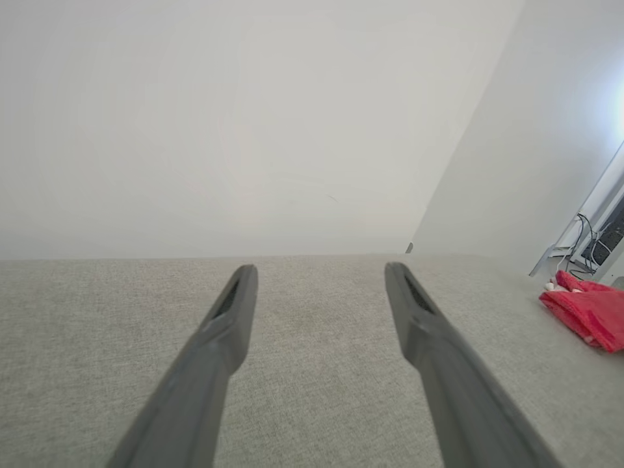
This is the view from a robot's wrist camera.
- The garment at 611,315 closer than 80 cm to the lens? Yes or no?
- Yes
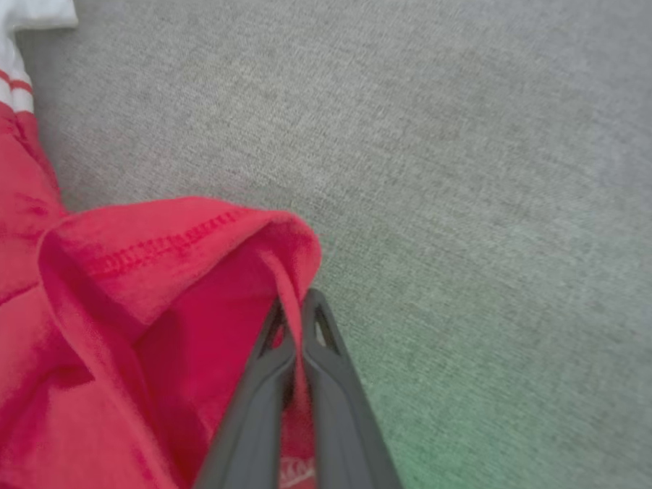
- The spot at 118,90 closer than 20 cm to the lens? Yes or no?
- Yes
